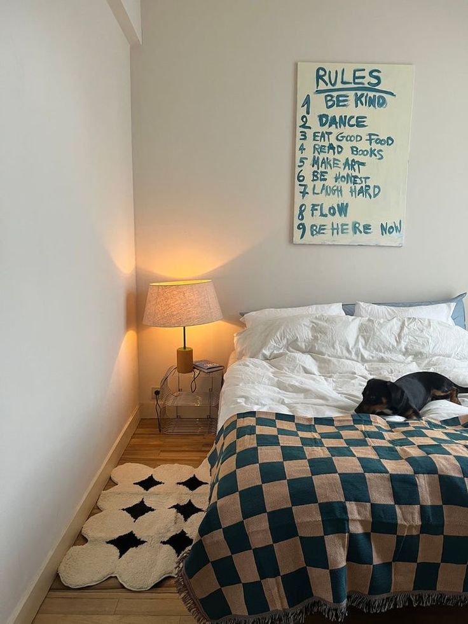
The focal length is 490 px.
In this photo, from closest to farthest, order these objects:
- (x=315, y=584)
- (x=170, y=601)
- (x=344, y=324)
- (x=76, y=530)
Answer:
1. (x=315, y=584)
2. (x=170, y=601)
3. (x=76, y=530)
4. (x=344, y=324)

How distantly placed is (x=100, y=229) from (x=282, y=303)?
1.37 meters

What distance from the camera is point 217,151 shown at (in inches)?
126

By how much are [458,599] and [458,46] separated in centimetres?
315

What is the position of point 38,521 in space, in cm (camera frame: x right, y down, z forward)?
(-68, 73, 170)

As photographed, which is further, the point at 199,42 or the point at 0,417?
the point at 199,42

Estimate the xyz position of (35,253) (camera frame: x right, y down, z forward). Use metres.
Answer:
(-0.68, -0.20, 1.67)

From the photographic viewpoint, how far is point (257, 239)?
3279mm

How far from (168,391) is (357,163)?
1967 mm

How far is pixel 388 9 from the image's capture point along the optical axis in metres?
3.08

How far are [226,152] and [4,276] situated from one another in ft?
6.84

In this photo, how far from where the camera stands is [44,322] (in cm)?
174

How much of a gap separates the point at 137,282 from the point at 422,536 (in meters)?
2.44

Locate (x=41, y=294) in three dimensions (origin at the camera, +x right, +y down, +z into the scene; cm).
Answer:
(-68, -6, 171)

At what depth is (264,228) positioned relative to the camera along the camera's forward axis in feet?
10.7

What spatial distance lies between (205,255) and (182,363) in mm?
745

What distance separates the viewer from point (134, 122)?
10.4ft

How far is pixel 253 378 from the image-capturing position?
2.35 metres

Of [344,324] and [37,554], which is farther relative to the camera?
[344,324]

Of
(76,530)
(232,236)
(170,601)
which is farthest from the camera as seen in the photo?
(232,236)

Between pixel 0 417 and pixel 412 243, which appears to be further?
pixel 412 243

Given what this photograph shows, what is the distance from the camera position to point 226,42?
3.09 meters

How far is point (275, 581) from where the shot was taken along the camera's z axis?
1.35m
